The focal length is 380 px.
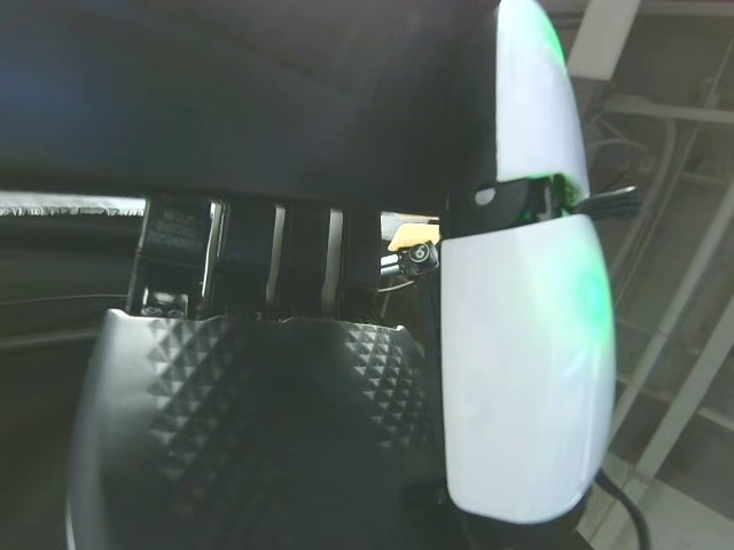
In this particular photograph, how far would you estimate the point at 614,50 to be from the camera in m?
1.452

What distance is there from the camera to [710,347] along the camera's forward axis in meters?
1.819

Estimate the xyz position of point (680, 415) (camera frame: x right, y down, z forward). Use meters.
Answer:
(1.601, 0.600, 1.976)

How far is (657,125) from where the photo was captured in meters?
1.701

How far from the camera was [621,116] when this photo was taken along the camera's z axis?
1738mm

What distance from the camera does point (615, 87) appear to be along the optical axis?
170.7 cm

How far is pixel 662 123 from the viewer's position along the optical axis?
1690 millimetres

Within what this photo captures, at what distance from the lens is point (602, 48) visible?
57.91 inches

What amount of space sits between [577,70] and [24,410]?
1.978m

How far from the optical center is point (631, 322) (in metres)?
1.982

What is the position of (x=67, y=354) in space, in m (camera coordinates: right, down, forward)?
(-0.405, 0.068, 0.484)

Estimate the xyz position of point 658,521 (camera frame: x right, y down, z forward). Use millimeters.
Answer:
(1634, 1284, 2158)

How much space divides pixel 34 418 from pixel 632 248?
2288mm

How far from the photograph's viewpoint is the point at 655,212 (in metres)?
1.824
